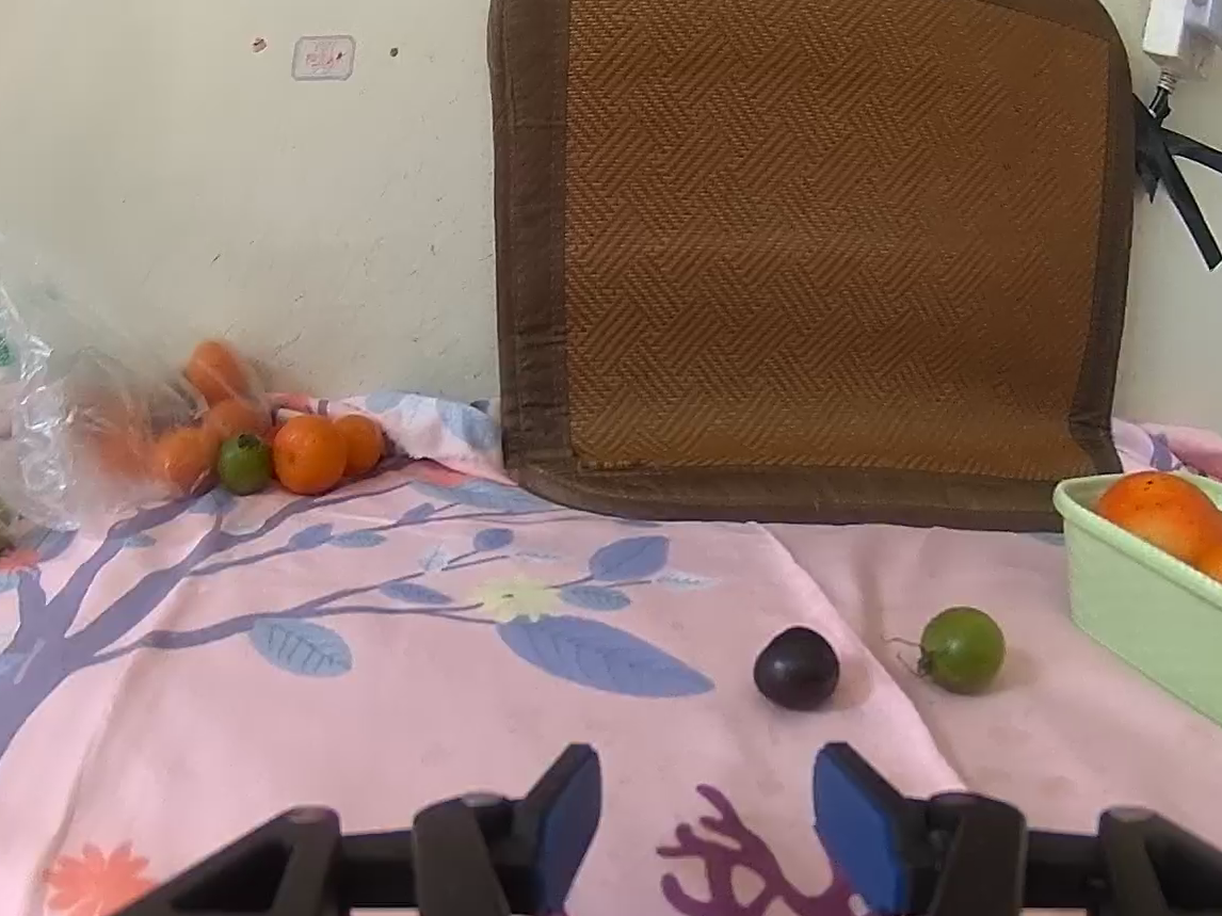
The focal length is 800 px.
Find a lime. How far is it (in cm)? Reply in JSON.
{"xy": [964, 641], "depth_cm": 25.1}
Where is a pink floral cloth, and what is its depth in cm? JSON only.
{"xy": [69, 718], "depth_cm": 17.2}
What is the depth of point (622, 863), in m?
0.176
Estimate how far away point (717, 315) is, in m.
0.418
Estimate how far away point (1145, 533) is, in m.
0.277
